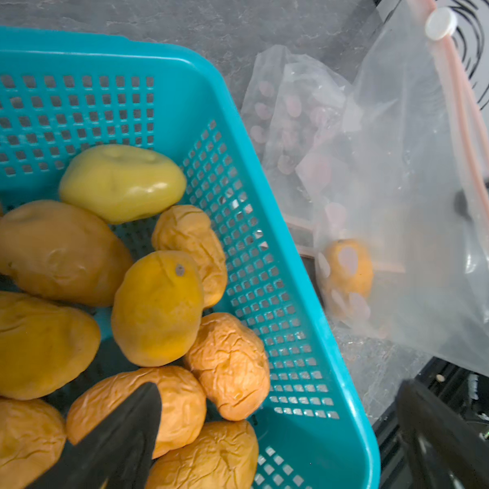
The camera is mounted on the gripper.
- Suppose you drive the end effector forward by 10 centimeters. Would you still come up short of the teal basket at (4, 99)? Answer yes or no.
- yes
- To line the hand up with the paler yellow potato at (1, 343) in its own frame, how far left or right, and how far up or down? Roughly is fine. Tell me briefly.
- You'd move 15 centimeters left and 3 centimeters down.
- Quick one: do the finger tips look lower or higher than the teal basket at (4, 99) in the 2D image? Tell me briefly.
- In the 2D image, the finger tips appear lower than the teal basket at (4, 99).
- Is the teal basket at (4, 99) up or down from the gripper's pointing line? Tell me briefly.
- Move up.
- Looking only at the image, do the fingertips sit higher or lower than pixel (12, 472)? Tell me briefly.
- In the image, the fingertips appear higher than pixel (12, 472).
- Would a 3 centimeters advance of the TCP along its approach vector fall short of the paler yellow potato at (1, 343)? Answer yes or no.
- yes
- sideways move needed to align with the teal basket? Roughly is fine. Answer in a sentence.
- The left/right gap between the gripper fingers and the teal basket measures 17 centimeters left.
